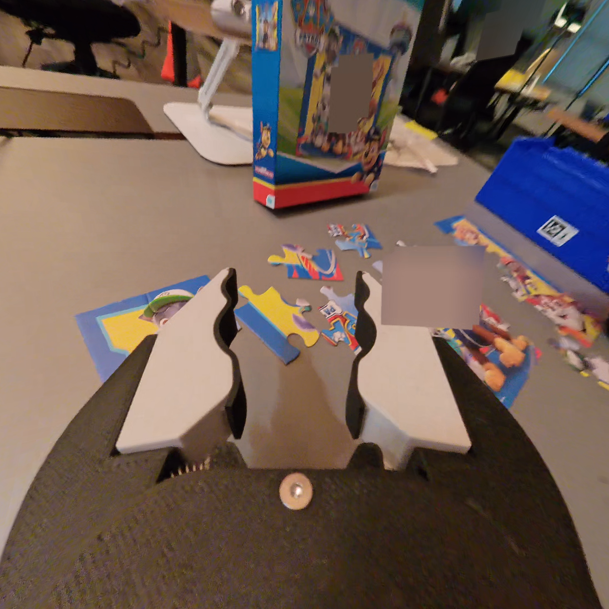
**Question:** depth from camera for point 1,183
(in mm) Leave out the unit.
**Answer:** 223

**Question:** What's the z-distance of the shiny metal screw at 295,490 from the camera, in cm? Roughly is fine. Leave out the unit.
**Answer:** 5

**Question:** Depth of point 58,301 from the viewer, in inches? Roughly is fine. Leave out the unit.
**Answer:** 7

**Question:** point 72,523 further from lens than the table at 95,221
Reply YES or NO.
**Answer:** NO

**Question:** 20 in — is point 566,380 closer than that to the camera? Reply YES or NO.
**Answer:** YES

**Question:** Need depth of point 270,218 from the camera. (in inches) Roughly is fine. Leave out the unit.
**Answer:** 12

